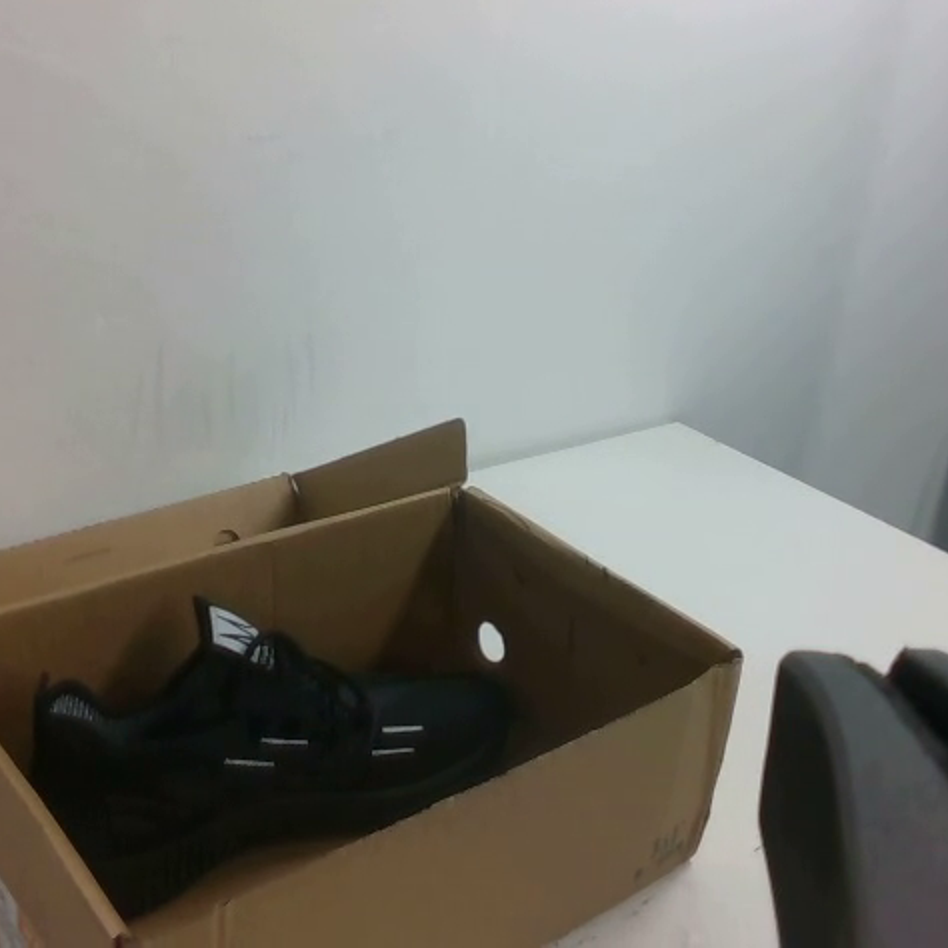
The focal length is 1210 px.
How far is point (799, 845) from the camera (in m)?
0.080
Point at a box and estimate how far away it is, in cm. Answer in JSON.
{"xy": [379, 573], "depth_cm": 70.2}
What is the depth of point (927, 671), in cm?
10.5
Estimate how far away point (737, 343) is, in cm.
114.0
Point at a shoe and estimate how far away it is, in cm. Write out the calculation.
Pixel: (263, 747)
Opposite edges: (223, 610), (304, 836)
Apparent span = √((304 - 223)² + (836 - 610)²) = 240 px
Real span ≈ 12.5 cm
Depth = focal length × real span / apparent span = 1210 × 12.5 / 240 = 63.0 cm
